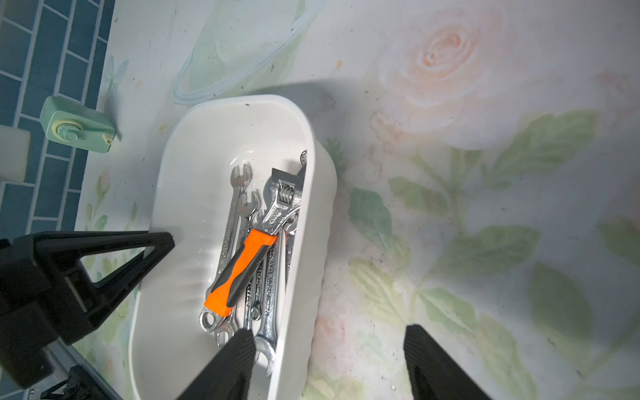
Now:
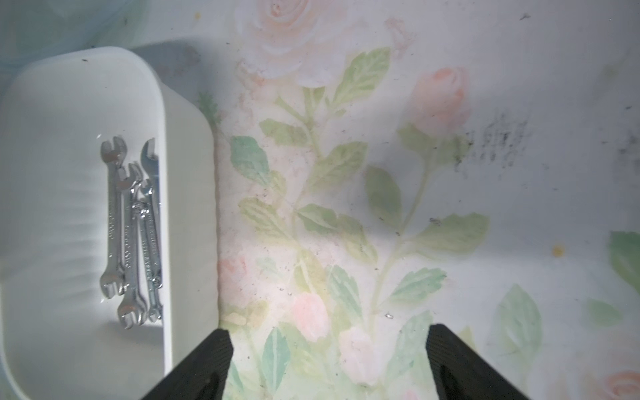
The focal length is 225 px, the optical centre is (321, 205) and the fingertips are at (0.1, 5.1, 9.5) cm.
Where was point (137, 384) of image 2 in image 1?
out of view
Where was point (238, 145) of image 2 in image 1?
[359, 198]
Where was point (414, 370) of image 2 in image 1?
out of view
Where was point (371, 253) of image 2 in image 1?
[526, 384]
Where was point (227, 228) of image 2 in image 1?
[332, 285]
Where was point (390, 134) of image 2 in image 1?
[583, 228]
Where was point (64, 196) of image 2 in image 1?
[196, 211]
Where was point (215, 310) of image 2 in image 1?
[305, 370]
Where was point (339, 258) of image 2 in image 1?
[473, 371]
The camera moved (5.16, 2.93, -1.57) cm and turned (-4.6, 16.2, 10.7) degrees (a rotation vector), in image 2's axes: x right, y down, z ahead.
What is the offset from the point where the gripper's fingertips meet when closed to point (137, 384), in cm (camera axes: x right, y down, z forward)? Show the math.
In image 1: out of view, so can't triangulate
Depth by eye ≈ 19.3 cm
Right of the camera ≈ -15.9 cm
Down from the camera ≈ 14.4 cm
Offset = (right, down, depth) - fingertips = (-15.9, 14.4, 19.3) - (0.1, 5.1, 9.5) = (-16.0, 9.3, 9.8) cm
Between the fingers? no
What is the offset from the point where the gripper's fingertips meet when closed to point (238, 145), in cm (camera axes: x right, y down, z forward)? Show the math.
In image 1: (359, 198)
Lens distortion: small
Corrected for the turn = (359, 198) rotated by (4.6, -16.2, -10.7) degrees = (292, 179)
Parallax in x = 292 - 238 = 54 px
Pixels from centre = 292 - 321 = -29 px
Depth = (focal length * move right - pixels from centre * move ahead) / parallax = (225 * 5.16 - (-29) * (-1.57)) / 54 = (1161 - 45.53) / 54 = 1115.47 / 54 = 20.7 cm
Right of the camera ≈ -7.6 cm
Down from the camera ≈ -5.1 cm
Offset = (right, down, depth) - fingertips = (-7.6, -5.1, 20.7) - (0.1, 5.1, 9.5) = (-7.7, -10.2, 11.2) cm
Between the fingers? no
